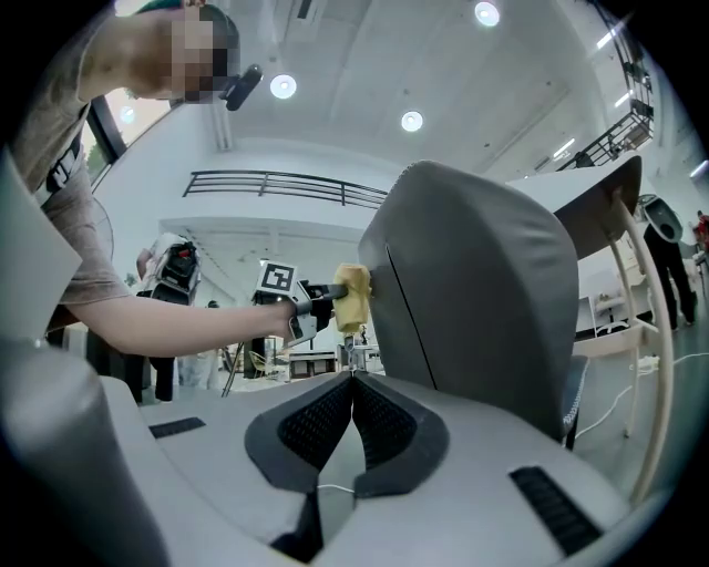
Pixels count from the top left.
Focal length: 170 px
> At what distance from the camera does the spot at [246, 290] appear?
5.89 m.
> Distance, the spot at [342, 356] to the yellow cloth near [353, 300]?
5.06 m.
